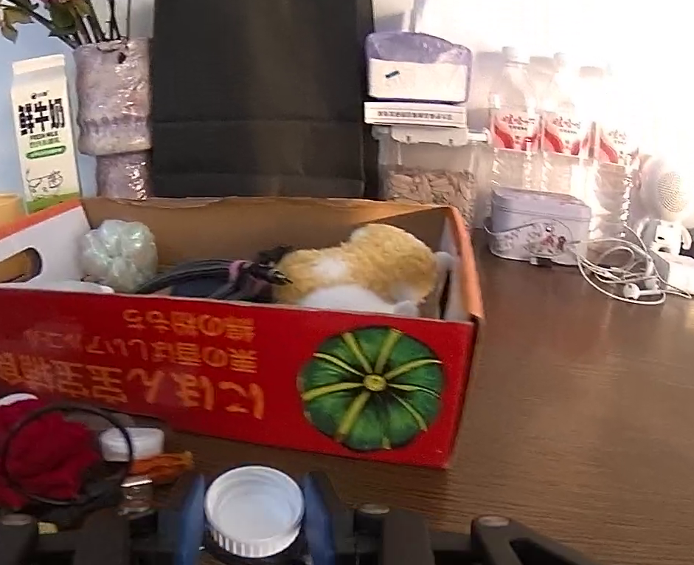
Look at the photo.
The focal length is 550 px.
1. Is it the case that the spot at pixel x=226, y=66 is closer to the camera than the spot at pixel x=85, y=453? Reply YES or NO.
NO.
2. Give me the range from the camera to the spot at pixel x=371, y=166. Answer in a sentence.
The camera is 59.2 cm from the spot at pixel x=371, y=166.
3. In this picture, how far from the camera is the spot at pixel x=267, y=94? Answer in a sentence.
That's 58.3 cm.
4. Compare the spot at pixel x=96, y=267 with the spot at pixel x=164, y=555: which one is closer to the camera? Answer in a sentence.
That's the spot at pixel x=164, y=555.
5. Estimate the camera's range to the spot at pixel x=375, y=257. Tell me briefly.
31.4 cm from the camera.
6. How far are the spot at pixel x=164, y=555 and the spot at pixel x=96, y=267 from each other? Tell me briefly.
About 37.2 cm apart.
